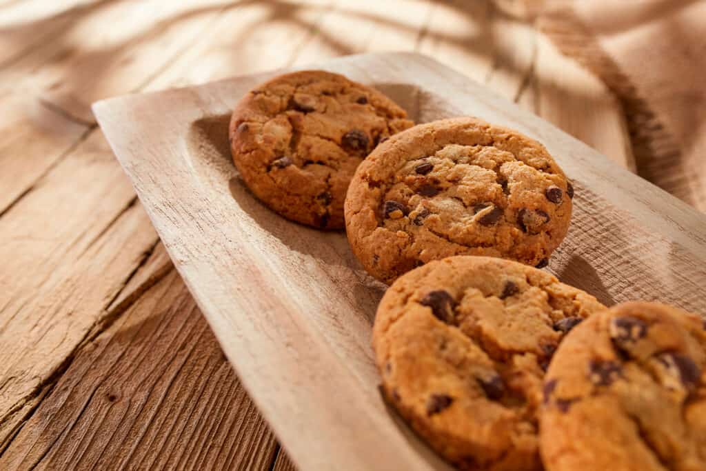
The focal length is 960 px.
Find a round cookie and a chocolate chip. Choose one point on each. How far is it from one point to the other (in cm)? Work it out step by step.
Round cookie: at (456, 198), depth ≈ 27.5 cm
Chocolate chip: at (681, 369), depth ≈ 21.1 cm
Offset across the image ≈ 5.8 cm
Depth offset = 27.5 - 21.1 = 6.4 cm
Total distance = √(offset across the image² + depth offset²) = √(5.8² + 6.4²) = 8.6 cm
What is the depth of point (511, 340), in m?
0.231
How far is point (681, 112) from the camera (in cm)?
39.4
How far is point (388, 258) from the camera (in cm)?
26.7
